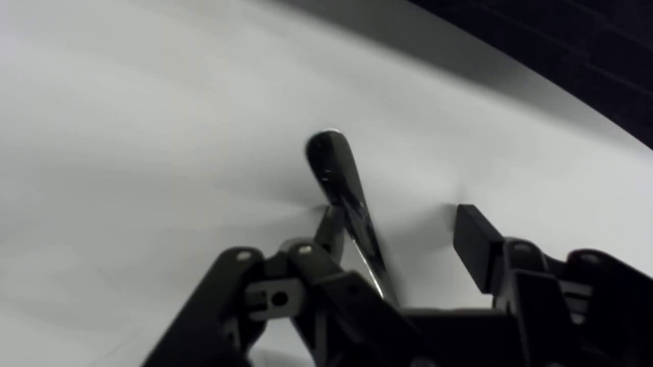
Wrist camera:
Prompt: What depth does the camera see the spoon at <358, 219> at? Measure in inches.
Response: About 6.7 inches from the camera.

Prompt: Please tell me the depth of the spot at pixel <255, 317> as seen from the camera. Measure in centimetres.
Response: Roughly 9.7 centimetres from the viewpoint.

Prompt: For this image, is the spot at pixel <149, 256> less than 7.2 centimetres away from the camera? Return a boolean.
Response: False

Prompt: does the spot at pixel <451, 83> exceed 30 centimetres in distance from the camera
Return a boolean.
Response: False

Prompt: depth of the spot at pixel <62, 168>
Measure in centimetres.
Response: Roughly 14.6 centimetres.

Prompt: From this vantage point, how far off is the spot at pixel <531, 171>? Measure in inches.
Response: Approximately 7.0 inches.

